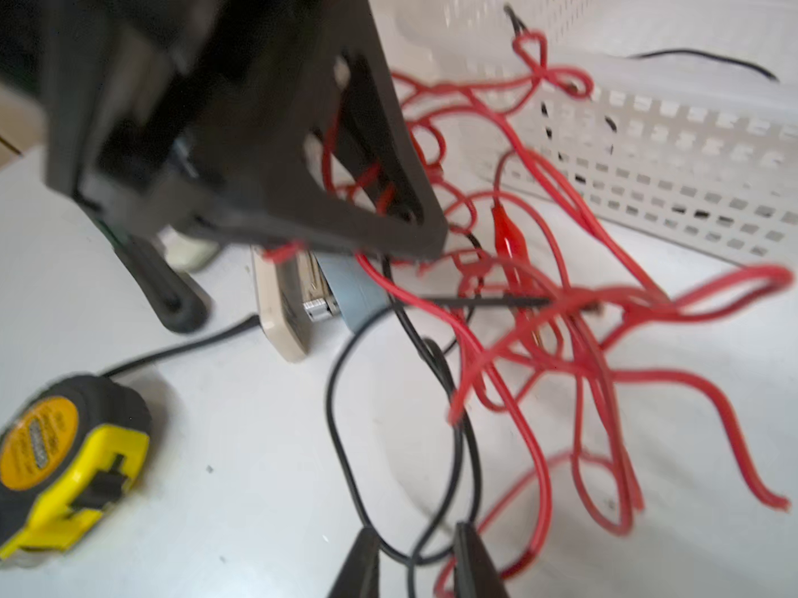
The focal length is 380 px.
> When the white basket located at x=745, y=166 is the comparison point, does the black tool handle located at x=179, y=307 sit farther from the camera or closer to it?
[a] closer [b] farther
b
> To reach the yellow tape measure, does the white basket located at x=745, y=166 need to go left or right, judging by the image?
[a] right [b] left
b
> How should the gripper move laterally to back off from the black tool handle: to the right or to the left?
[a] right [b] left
a
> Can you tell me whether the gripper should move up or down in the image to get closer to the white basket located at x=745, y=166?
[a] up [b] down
a
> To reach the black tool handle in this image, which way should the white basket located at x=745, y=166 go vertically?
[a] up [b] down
b
